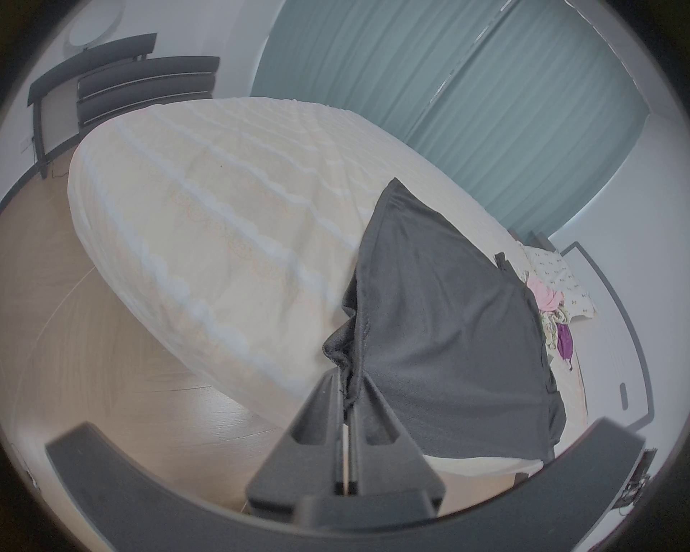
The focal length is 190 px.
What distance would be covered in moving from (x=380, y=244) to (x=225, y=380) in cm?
21.4

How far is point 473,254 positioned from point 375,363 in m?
0.372

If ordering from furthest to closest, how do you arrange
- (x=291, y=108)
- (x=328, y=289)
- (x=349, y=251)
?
(x=291, y=108), (x=349, y=251), (x=328, y=289)

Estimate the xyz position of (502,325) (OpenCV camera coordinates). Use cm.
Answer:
(28.0, 8.7, 26.3)

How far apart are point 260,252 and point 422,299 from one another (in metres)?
0.167

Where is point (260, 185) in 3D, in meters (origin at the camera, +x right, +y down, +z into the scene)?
(-0.095, -0.103, 0.189)

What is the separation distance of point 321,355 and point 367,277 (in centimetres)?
8.2

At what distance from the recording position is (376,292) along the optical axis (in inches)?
6.57

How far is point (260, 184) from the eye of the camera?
0.189 meters

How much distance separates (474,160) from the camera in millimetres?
1180

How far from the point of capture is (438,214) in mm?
367

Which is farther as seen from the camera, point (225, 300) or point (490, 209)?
point (490, 209)

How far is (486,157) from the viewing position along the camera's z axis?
1.121 metres

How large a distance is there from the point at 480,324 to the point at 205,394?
0.590 meters

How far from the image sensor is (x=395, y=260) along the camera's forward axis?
214 mm

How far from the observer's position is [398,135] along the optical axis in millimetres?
1279

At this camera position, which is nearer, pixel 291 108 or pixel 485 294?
pixel 485 294

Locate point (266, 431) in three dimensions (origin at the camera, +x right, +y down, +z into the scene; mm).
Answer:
(-194, 386, 357)

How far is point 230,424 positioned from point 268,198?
50.6 cm

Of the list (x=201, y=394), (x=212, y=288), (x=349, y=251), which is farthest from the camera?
(x=201, y=394)

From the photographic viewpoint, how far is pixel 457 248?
13.22 inches

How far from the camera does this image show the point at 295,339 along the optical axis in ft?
0.399

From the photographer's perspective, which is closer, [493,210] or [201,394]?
[201,394]
